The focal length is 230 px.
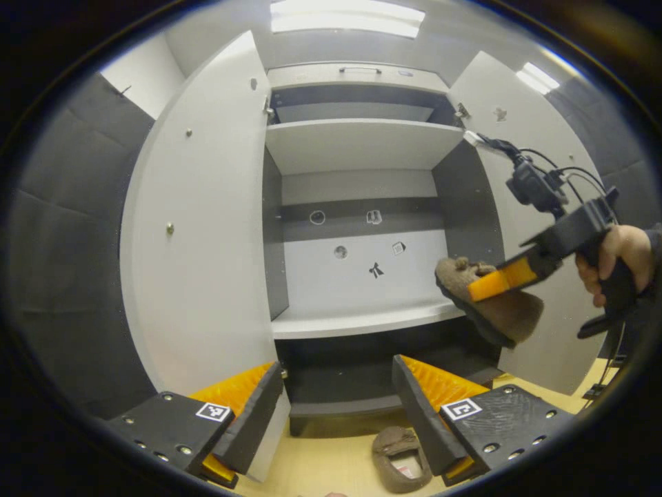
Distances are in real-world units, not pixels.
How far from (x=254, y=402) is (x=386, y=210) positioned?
23.16 inches

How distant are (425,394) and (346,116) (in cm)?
72.6

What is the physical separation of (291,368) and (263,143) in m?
0.526

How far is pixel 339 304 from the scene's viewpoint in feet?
1.880

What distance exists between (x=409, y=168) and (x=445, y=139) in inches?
6.75

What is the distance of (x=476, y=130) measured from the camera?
1.184 feet

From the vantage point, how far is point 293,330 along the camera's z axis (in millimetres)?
300

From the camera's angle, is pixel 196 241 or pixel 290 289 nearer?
pixel 196 241

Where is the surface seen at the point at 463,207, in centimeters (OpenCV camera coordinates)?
(34.8, -12.3, 49.5)

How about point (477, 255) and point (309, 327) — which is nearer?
point (309, 327)

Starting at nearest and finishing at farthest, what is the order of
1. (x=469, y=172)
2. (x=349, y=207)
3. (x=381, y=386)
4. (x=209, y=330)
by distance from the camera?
(x=209, y=330), (x=381, y=386), (x=469, y=172), (x=349, y=207)

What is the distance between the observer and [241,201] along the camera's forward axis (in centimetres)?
26.6

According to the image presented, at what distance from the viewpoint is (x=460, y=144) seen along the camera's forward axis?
44.9 centimetres

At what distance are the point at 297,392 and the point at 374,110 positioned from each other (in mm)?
820

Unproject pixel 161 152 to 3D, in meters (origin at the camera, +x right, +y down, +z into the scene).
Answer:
(-0.119, -0.077, 0.106)

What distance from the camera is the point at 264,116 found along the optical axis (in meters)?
0.379

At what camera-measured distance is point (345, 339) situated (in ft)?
1.608

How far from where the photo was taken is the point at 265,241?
1.379 ft

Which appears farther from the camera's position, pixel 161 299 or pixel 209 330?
pixel 209 330

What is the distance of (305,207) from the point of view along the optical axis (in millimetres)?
578

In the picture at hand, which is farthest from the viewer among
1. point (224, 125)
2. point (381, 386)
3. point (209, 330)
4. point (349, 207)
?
point (349, 207)

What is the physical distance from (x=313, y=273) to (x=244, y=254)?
319 mm

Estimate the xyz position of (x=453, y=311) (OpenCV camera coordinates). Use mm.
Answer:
(193, 112, 296)
